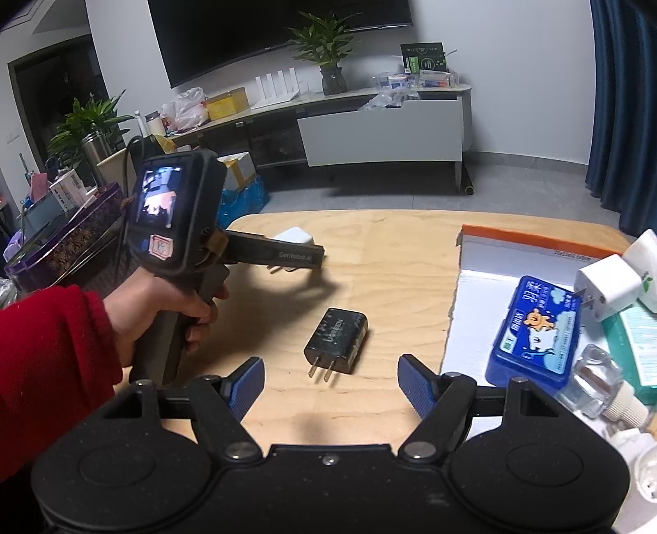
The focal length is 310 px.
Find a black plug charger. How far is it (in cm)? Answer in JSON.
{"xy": [336, 346], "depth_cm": 21.2}
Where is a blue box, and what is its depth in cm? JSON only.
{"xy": [533, 329], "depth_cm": 16.8}
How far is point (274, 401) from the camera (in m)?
0.209
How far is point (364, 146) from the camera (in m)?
1.016
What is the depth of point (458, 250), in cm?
29.6
